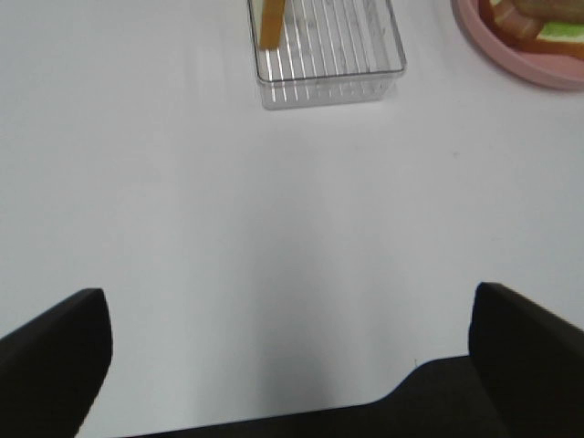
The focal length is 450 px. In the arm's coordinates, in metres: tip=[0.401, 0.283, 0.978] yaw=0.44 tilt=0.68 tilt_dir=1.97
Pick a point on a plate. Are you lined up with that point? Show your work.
Plate: pixel (560, 72)
Going straight down, the gripper lands at: (269, 335)
Error right in the picture ≈ 0.269 m
Error up in the picture ≈ 0.243 m
Picture right, in the arm's axes = (cos(yaw), sin(yaw)) = (cos(0.44), sin(0.44)) = (0.905, 0.426)
Picture up, in the arm's axes = (-sin(yaw), cos(yaw)) = (-0.426, 0.905)
Move = error right × picture right + error up × picture up = 0.269 × (0.905, 0.426) + 0.243 × (-0.426, 0.905) = (0.140, 0.335) m
Target = tip + move = (0.401, 0.283) + (0.140, 0.335) = (0.541, 0.618) m
Length of the move = √(0.140² + 0.335²) = 0.363 m
Lined up (within 0.02 m)? 0.363 ≥ 0.02, so no
